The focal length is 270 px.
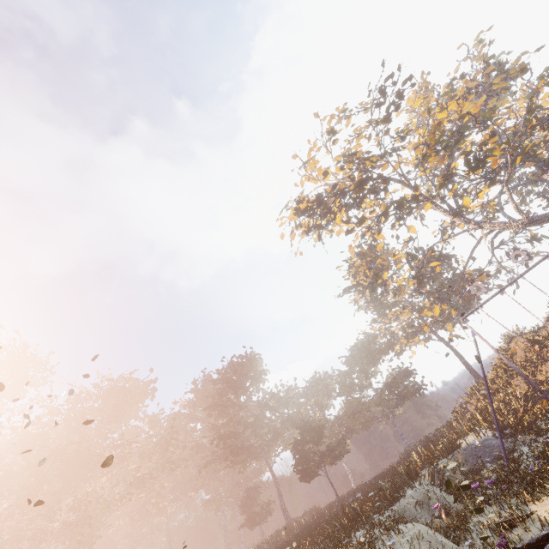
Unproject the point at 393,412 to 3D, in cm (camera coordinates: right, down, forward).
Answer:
(1986, 2301, 4588)

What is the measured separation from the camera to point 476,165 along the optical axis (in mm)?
21469

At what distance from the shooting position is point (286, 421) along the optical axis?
43.4 m

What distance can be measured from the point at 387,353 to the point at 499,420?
1220 inches

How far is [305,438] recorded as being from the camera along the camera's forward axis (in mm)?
34812

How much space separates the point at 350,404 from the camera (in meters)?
48.0

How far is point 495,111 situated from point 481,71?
496 cm

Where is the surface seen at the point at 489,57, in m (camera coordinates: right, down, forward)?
(24.40, -24.60, 31.17)

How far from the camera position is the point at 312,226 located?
27.6 meters

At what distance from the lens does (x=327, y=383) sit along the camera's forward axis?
56156 millimetres

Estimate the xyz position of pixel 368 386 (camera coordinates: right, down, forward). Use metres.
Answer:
(16.98, 20.24, 49.62)

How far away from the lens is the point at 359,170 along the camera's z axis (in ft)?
81.9

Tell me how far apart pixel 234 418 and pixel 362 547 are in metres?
45.5

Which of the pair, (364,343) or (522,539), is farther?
(364,343)

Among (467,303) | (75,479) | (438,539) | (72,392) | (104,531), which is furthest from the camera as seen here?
(104,531)

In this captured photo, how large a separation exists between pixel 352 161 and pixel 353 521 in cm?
2472

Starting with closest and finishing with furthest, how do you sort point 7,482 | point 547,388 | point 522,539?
point 522,539, point 547,388, point 7,482

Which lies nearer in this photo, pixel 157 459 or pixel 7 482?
pixel 7 482

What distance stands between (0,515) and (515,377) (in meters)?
54.6

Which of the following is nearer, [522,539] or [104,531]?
[522,539]

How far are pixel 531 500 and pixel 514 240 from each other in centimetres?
3280

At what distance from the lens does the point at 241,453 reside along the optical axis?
135 feet

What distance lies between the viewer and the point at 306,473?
30906mm
